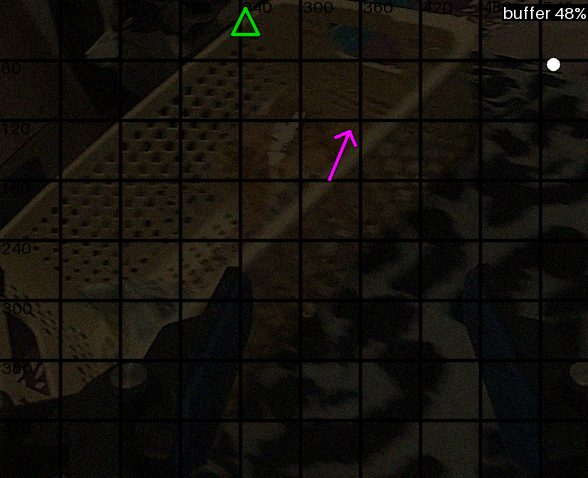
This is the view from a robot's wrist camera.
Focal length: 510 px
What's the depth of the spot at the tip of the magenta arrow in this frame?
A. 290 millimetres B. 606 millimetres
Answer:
A.
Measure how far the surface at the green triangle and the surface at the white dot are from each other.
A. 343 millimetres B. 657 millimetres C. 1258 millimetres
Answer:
A.
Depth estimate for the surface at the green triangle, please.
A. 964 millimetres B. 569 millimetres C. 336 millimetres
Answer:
C.
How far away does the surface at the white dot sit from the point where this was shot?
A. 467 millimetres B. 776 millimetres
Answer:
A.
